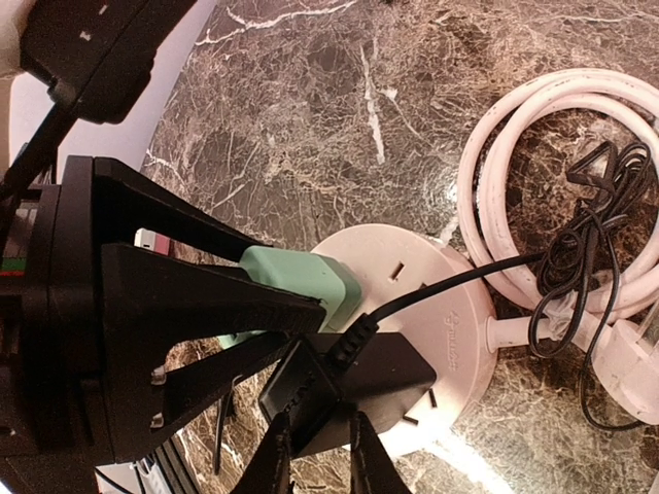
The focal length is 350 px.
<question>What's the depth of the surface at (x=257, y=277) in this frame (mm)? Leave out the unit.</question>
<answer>113</answer>
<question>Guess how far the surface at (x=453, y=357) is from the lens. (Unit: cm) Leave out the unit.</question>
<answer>11.5</answer>
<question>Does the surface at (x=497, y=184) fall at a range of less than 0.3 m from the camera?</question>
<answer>yes</answer>
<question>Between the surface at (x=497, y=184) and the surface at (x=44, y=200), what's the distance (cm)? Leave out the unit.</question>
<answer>14.5</answer>
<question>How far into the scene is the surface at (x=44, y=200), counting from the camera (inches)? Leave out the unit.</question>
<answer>2.6</answer>
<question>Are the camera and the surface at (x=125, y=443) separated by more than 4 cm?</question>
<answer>yes</answer>
